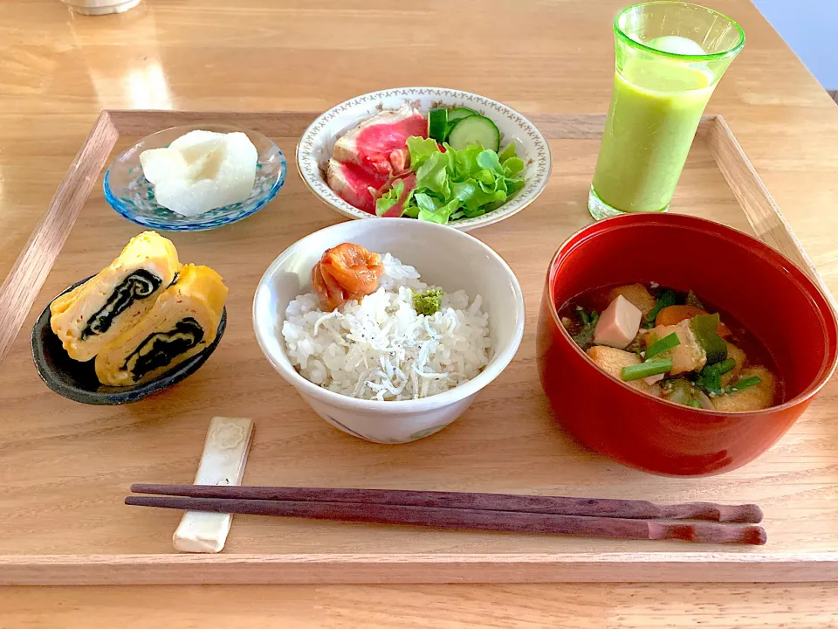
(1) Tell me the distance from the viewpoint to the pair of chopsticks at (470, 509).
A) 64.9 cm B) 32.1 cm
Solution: B
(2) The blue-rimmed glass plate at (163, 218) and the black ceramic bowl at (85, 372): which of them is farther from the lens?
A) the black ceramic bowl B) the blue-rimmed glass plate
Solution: B
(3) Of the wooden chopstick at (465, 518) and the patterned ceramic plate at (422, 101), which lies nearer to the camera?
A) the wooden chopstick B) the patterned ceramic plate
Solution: A
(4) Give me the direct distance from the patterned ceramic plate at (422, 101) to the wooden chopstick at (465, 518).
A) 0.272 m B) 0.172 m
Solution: A
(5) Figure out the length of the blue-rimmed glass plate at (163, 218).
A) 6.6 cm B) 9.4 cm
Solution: B
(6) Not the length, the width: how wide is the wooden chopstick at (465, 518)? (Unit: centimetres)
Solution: 0.7 cm
